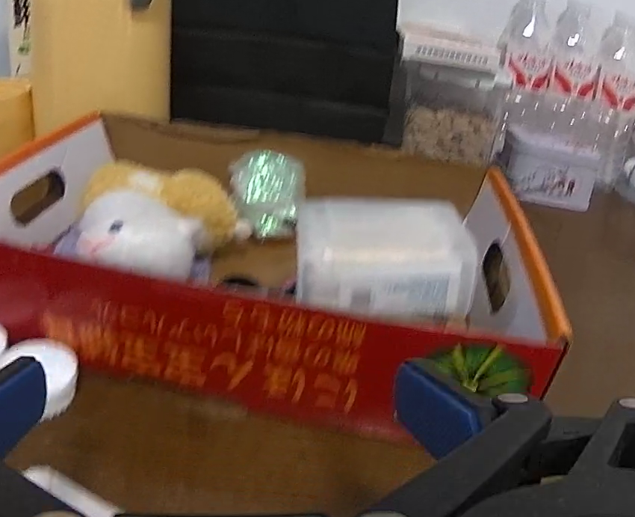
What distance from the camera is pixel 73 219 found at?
38.6 cm

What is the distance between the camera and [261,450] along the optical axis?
23.8cm

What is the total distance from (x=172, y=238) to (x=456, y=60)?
357 millimetres

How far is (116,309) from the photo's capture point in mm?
235

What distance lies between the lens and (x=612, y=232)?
1.746ft

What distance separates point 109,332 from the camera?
0.244 m

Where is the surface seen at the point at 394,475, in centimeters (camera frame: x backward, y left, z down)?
(-23.5, -3.7, 9.6)

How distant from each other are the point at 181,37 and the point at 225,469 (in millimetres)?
489

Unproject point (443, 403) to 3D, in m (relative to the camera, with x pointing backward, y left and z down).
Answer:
(-0.114, -0.028, 0.031)

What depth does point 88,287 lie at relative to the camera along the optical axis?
232mm

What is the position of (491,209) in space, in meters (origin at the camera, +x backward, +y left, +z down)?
(-0.382, -0.125, -0.033)

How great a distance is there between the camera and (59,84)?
1.470 ft

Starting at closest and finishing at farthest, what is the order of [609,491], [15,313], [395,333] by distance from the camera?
[609,491], [395,333], [15,313]

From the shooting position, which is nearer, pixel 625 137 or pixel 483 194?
pixel 483 194

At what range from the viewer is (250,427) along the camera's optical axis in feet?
0.817

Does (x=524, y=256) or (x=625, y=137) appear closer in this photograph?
(x=524, y=256)

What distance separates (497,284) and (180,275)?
18.4cm

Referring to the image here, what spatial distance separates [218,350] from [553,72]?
0.547 m

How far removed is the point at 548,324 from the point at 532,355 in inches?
0.97

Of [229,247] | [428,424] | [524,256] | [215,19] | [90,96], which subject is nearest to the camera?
[428,424]

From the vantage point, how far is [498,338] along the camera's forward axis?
0.216 m

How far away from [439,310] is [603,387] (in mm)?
147

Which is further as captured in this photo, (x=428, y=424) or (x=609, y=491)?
(x=428, y=424)
